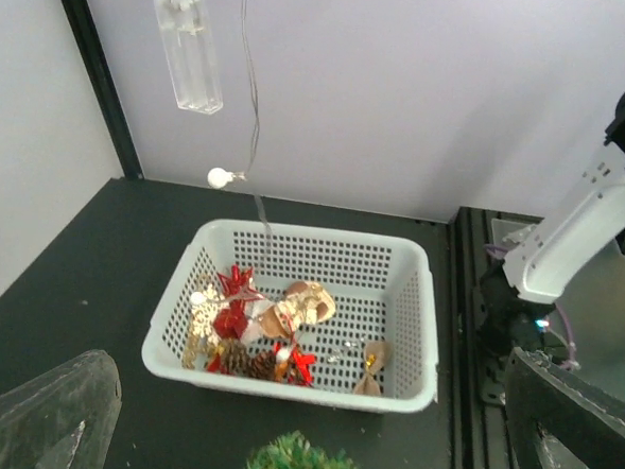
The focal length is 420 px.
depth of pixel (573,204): 16.9 inches.
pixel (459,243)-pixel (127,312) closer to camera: Pixel (127,312).
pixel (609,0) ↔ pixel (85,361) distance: 29.2 inches.
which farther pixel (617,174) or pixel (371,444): Pixel (371,444).
